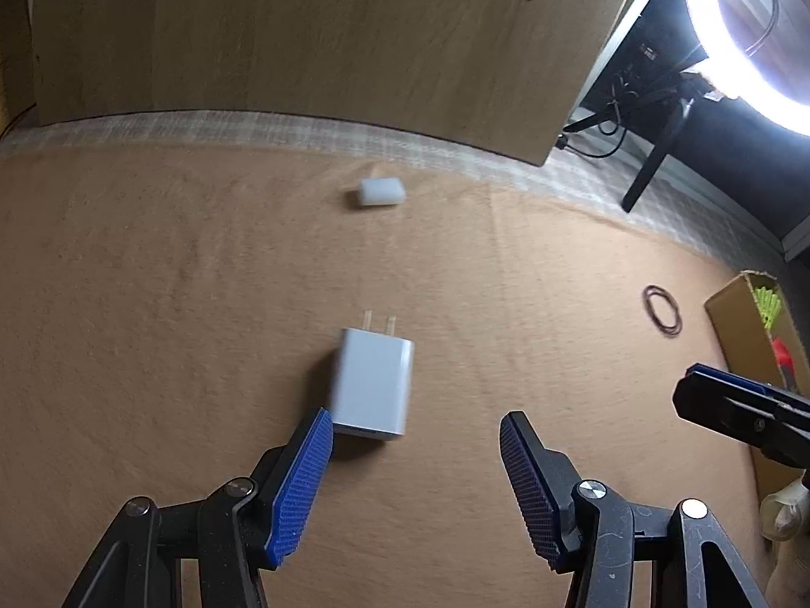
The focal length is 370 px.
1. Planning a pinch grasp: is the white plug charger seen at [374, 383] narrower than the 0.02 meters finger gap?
Nope
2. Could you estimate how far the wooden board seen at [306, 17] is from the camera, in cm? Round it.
It's 20 centimeters away.
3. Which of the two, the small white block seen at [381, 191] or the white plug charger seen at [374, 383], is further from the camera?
That would be the small white block.
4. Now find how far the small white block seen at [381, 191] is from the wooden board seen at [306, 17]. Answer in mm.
Estimated: 161 millimeters.
